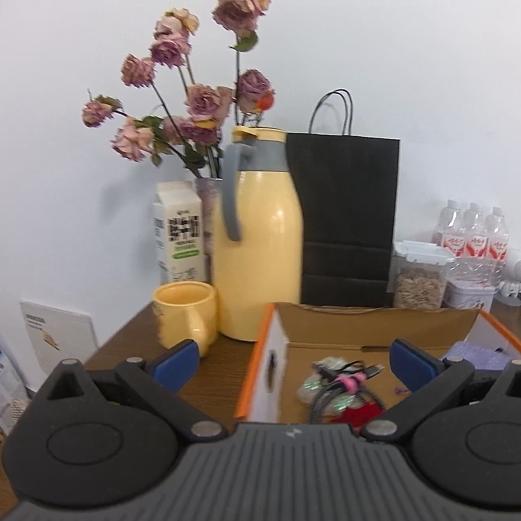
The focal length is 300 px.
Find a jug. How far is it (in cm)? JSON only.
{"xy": [257, 221], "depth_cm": 39.4}
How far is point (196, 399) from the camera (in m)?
0.309
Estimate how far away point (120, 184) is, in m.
0.646
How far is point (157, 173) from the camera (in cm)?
63.5
